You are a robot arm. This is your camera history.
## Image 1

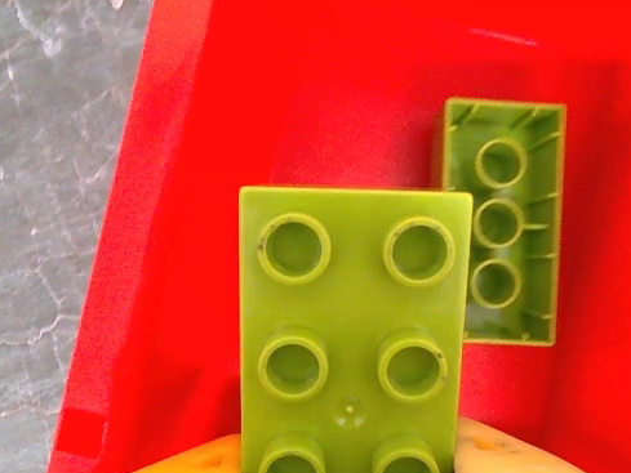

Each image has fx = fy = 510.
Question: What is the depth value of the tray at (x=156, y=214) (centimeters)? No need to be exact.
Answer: 8 cm

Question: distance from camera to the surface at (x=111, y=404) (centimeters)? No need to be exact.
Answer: 8 cm

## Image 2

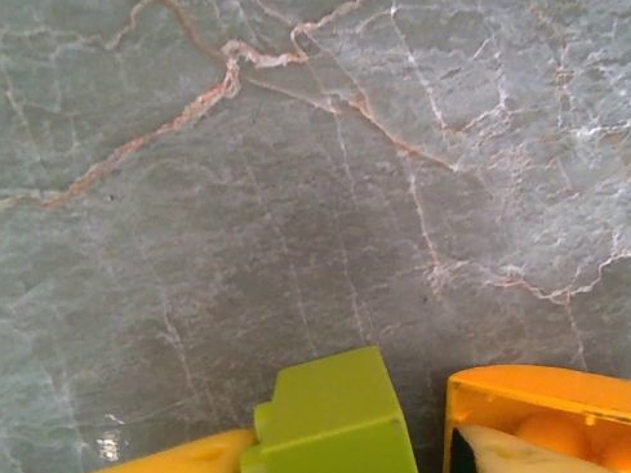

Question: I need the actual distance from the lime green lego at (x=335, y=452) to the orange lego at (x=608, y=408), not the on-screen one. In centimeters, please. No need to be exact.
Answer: 5 cm

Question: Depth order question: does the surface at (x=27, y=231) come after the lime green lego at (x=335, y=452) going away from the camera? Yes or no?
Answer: yes

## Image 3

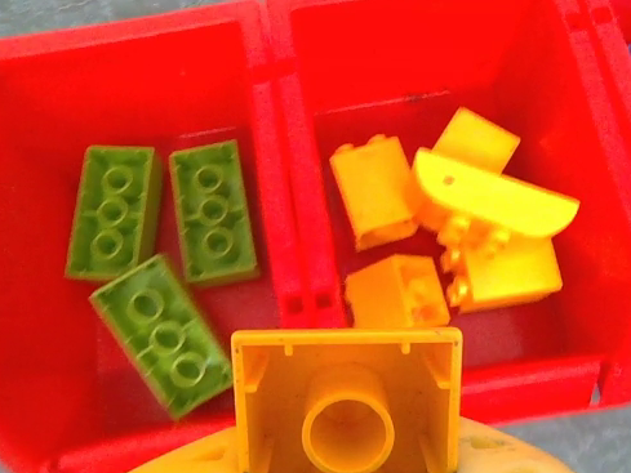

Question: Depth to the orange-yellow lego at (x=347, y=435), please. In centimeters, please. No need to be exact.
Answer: 8 cm

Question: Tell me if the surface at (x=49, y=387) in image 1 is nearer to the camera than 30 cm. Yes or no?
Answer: yes

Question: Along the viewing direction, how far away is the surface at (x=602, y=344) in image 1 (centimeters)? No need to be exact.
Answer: 13 cm

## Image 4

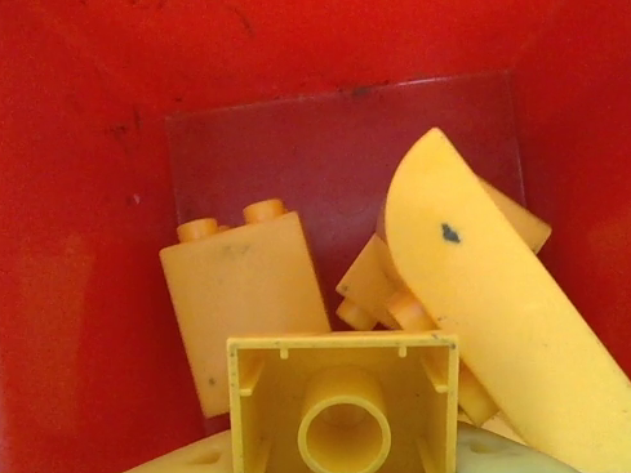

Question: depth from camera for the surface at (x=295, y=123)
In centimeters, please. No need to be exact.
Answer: 15 cm

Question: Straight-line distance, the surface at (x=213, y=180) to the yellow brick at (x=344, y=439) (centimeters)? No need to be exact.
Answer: 9 cm

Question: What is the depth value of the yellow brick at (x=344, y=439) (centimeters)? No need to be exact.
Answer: 8 cm

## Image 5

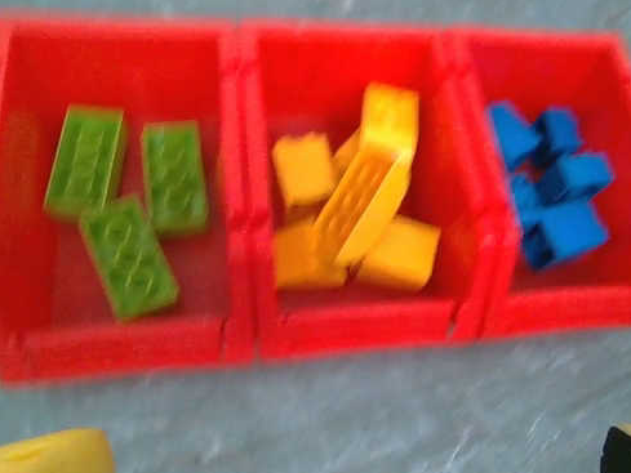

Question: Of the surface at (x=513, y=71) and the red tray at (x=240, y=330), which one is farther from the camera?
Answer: the surface at (x=513, y=71)

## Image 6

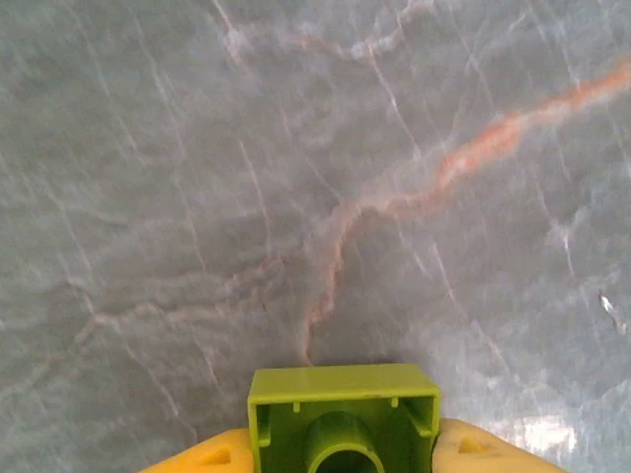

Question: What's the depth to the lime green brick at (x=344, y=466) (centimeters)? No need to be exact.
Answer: 9 cm

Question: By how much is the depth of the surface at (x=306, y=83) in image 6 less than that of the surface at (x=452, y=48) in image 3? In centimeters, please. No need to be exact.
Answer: 13 cm

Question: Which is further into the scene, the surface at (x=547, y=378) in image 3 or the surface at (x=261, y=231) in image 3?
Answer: the surface at (x=261, y=231) in image 3

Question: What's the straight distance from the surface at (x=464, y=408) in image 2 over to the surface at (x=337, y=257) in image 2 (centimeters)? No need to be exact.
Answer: 4 cm

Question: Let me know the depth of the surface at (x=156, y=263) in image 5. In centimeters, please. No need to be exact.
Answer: 28 cm

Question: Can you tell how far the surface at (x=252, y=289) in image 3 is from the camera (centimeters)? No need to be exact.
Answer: 25 cm

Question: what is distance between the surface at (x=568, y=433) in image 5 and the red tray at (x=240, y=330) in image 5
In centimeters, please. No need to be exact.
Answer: 21 cm

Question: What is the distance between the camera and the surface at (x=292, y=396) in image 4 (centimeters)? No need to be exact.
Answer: 8 cm

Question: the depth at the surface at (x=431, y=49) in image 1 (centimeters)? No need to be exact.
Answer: 16 cm

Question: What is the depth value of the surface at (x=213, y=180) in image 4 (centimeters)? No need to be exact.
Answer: 15 cm

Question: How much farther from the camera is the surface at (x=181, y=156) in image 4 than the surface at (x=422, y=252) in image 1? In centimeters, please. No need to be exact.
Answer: 8 cm

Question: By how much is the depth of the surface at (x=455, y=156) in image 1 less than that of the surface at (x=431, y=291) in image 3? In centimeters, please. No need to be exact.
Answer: 9 cm

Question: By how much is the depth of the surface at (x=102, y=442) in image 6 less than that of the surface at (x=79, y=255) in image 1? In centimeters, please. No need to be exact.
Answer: 6 cm

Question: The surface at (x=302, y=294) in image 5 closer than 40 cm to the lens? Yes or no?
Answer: yes

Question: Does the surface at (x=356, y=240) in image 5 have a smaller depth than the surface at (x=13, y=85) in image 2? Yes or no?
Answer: no

